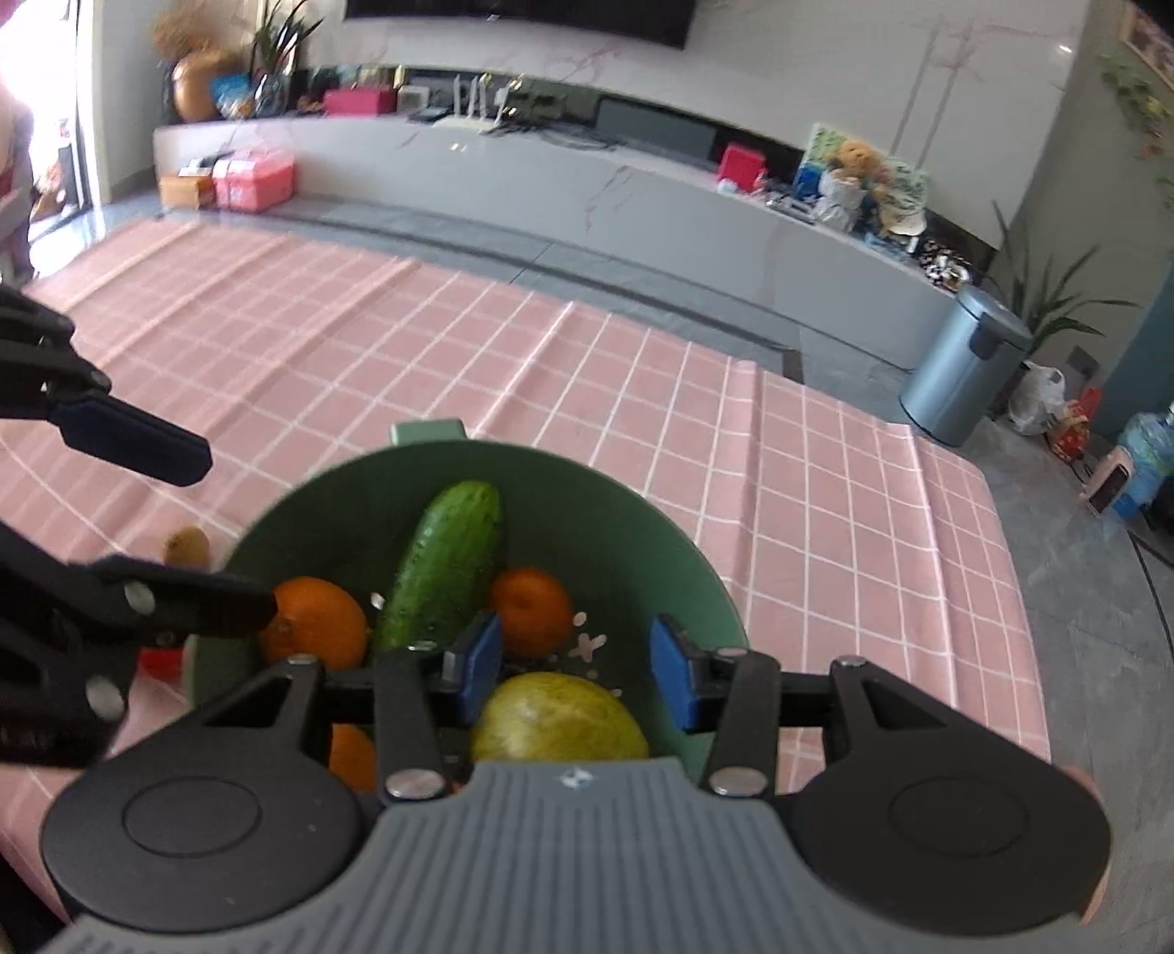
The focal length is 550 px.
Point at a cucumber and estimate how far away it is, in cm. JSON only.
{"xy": [450, 564], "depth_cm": 20.4}
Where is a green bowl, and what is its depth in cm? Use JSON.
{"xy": [625, 564], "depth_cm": 23.4}
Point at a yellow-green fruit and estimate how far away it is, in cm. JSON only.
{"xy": [540, 717], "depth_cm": 17.7}
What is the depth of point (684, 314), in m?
1.395
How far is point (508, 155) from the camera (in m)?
1.387
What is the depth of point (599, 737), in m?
0.175
